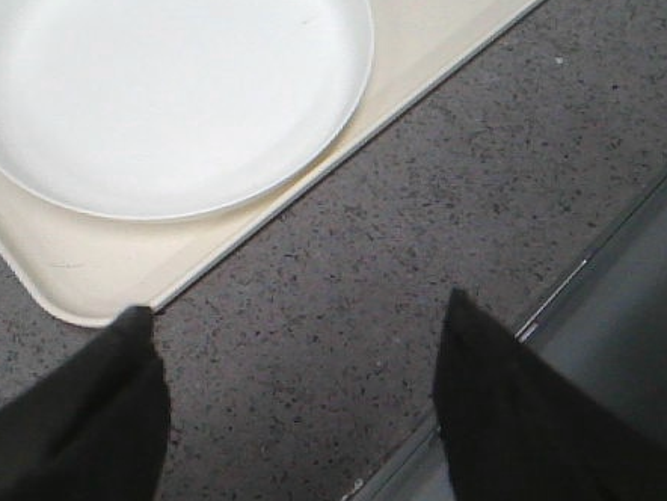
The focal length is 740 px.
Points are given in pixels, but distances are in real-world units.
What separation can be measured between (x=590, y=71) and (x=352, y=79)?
0.361 feet

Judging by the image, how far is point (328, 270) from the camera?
0.977 ft

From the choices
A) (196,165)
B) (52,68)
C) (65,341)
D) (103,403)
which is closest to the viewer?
(103,403)

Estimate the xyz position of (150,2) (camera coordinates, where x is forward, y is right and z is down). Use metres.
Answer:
(0.354, -0.090, -0.122)

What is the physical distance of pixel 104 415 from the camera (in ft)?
0.292

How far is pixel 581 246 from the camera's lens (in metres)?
0.301

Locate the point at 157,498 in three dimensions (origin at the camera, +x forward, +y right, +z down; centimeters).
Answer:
(26.0, -6.0, 8.4)

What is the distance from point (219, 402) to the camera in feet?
0.907

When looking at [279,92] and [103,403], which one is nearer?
[103,403]

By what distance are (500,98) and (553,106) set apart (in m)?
0.023

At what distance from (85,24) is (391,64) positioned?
0.149m

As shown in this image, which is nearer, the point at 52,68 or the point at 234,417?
the point at 234,417

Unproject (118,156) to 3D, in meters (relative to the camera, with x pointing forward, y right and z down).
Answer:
(0.316, -0.093, -0.041)

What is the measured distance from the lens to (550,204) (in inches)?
12.18

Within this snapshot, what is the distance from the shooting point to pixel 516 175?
31.5 cm

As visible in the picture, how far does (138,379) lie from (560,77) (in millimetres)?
285

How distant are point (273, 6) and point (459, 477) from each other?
0.285m

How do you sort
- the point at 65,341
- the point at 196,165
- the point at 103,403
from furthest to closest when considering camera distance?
the point at 196,165 > the point at 65,341 > the point at 103,403

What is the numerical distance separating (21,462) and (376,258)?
0.232m

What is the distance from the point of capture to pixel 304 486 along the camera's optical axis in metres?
0.264

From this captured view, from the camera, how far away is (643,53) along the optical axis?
13.46 inches

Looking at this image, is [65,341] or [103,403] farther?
[65,341]

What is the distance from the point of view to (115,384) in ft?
0.316
